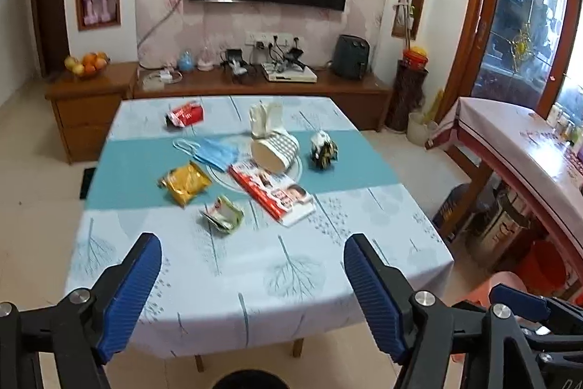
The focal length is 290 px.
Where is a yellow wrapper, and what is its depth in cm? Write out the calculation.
Location: (185, 182)
Endpoints: (173, 169), (196, 194)
Apparent size = √((196 − 173)² + (194 − 169)²) = 34 px
True size ≈ 6.3 cm
Distance from the camera = focal length × true size ÷ apparent size = 290 × 6.3 ÷ 34 = 53.7 cm
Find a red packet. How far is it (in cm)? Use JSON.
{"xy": [188, 113], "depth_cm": 69.6}
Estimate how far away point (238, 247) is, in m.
0.439
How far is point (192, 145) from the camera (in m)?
0.642
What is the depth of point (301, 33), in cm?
191.6
